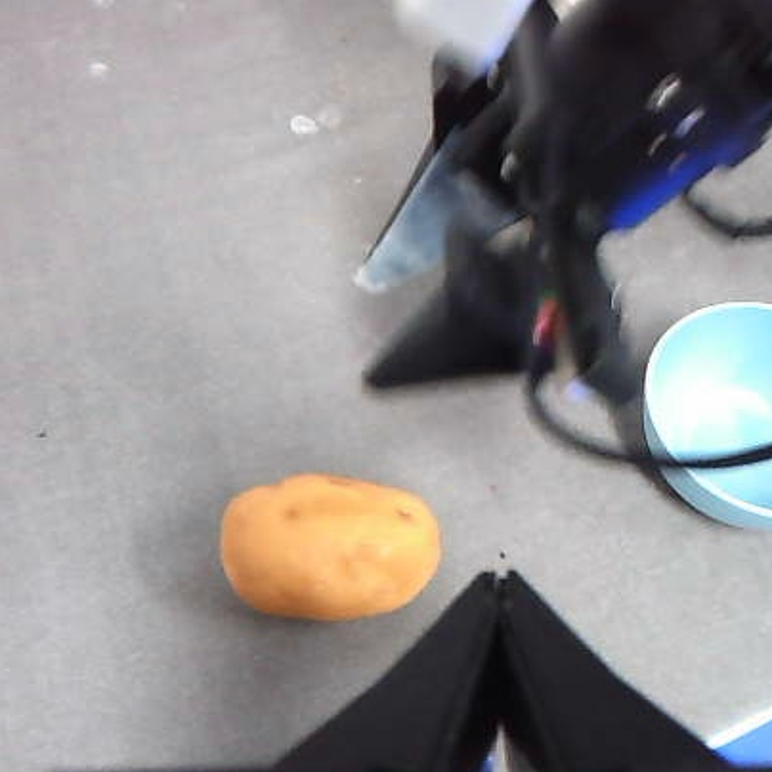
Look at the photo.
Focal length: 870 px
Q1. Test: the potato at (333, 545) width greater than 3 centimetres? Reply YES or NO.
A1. YES

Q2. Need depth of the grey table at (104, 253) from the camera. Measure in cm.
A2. 48.1 centimetres

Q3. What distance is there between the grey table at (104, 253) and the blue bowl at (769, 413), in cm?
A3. 37.2 centimetres

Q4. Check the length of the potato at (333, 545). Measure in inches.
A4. 3.6 inches

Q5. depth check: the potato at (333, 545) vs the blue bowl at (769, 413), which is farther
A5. The blue bowl

